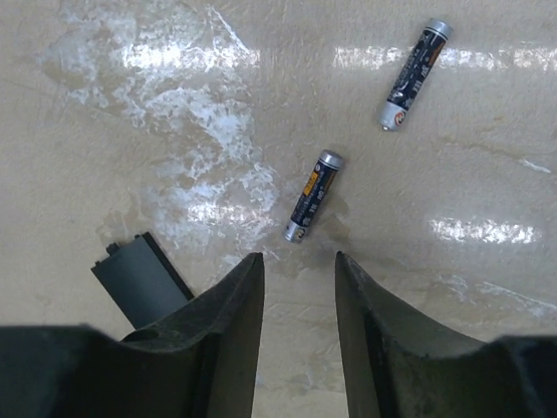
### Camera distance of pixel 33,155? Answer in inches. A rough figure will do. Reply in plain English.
The distance from the camera to pixel 33,155 comes out to 8 inches.

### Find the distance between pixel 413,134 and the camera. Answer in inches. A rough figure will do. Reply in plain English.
Looking through the camera, pixel 413,134 is about 6 inches away.

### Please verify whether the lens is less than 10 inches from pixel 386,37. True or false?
True

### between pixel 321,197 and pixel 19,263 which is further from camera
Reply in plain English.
Of pixel 321,197 and pixel 19,263, the one sitting further away is pixel 19,263.

